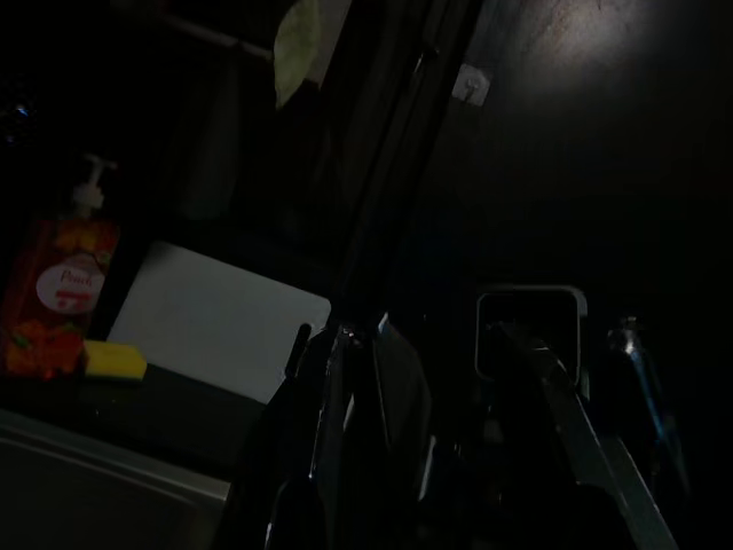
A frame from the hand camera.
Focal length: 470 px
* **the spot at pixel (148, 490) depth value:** 46.8 cm.
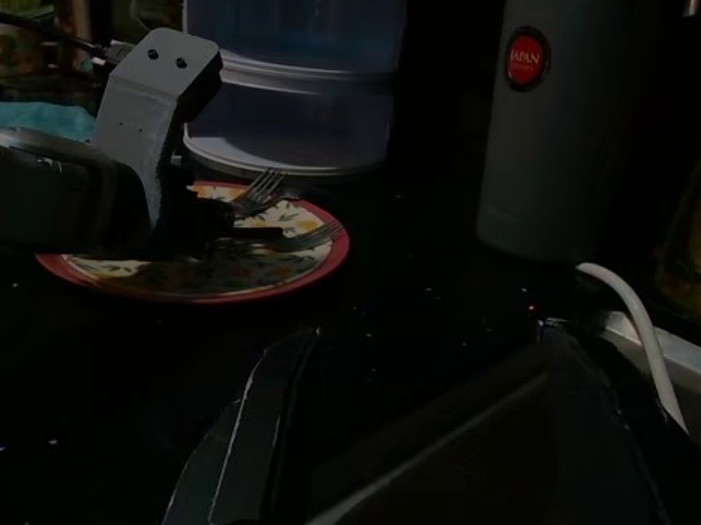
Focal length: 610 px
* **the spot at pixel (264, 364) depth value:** 9.5 cm.
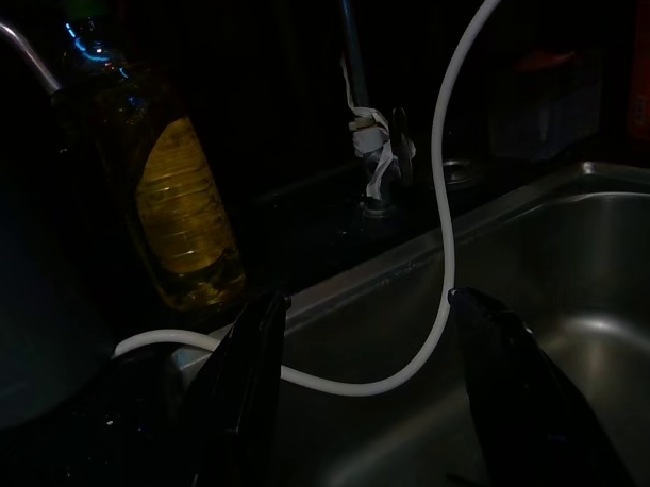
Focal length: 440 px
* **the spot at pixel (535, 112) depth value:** 47.7 cm.
